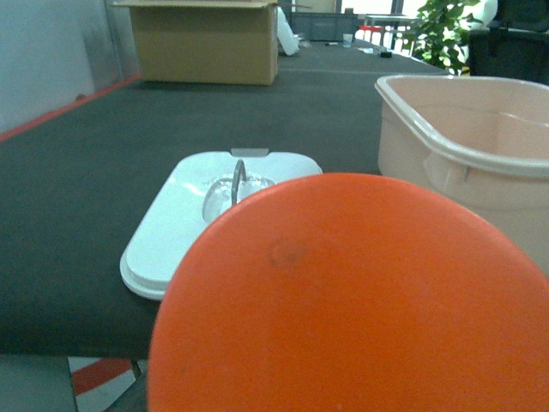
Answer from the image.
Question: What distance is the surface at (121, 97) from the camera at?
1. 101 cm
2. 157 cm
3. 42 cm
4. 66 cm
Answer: 1

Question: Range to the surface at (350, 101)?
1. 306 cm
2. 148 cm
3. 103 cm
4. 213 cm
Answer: 3

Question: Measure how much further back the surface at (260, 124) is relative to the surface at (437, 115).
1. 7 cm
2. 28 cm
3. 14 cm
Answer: 2

